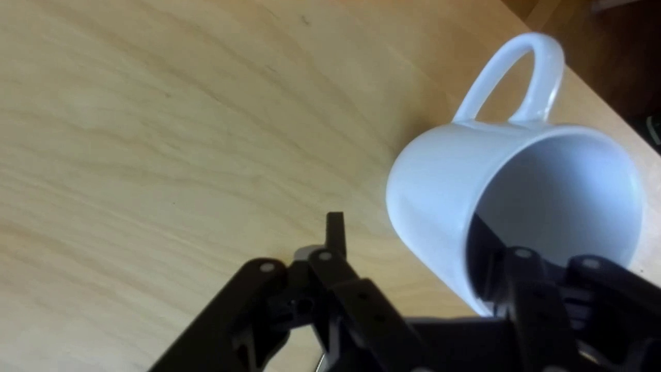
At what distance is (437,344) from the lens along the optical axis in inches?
3.42

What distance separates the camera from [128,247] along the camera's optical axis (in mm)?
205

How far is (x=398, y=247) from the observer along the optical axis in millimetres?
242

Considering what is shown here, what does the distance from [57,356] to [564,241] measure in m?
0.267

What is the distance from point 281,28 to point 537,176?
5.97 inches

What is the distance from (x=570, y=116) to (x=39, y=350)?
1.126 feet

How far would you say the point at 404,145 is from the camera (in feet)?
0.754

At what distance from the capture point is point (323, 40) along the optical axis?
208 millimetres

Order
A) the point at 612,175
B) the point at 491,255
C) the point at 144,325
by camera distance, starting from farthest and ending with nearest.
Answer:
the point at 144,325 > the point at 612,175 > the point at 491,255

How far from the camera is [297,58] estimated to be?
20.7 centimetres

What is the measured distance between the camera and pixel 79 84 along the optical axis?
0.615 ft

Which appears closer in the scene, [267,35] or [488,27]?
[267,35]

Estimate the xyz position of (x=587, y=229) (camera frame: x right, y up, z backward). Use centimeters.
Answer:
(11.3, -1.8, -16.8)

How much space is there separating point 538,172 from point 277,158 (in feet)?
0.444

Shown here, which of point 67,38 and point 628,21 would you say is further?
point 628,21

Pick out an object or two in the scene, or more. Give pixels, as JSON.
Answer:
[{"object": "mug", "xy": [434, 181]}]

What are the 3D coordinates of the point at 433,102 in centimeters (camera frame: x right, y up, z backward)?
(6.0, 5.2, -22.9)

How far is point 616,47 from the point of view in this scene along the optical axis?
119.3 centimetres
